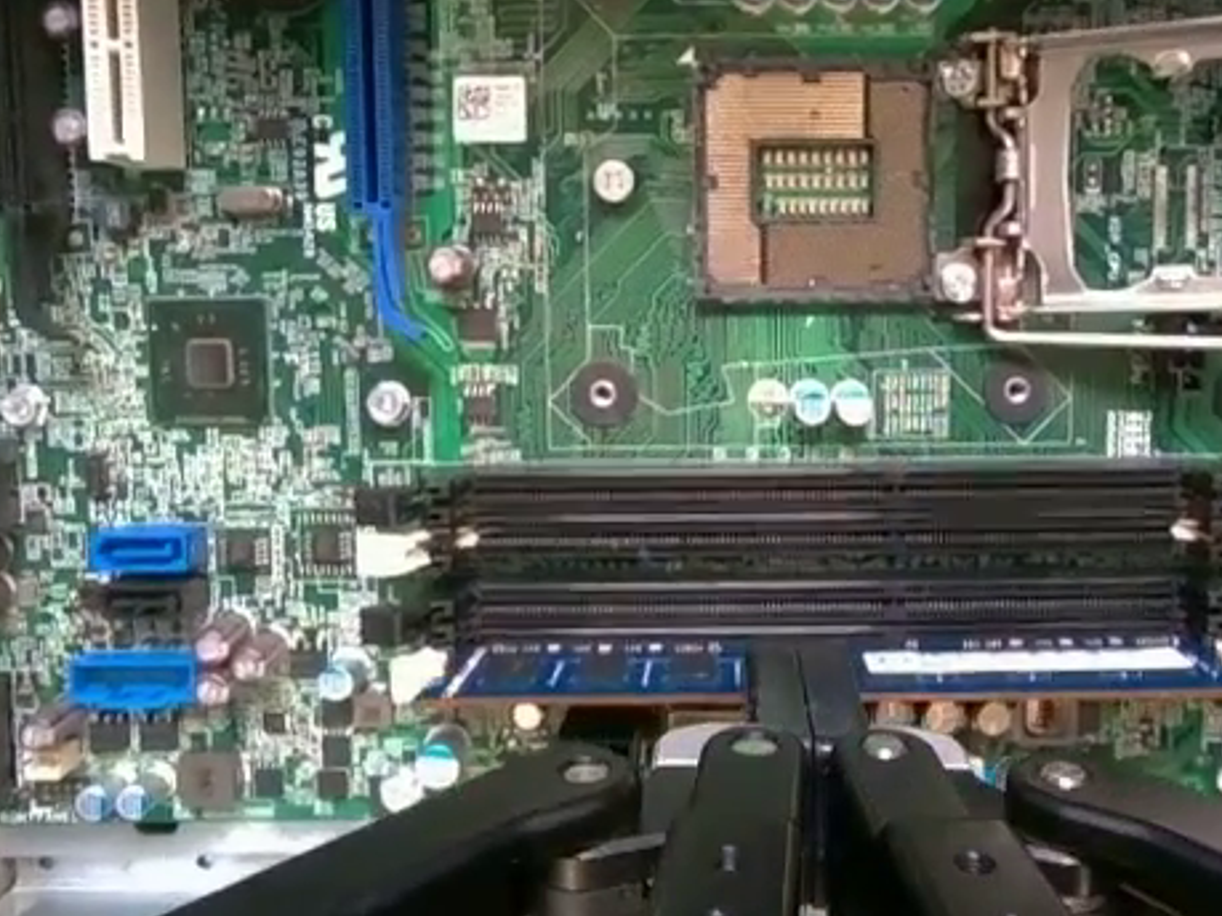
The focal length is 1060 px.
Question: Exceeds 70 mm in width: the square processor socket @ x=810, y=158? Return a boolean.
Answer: false

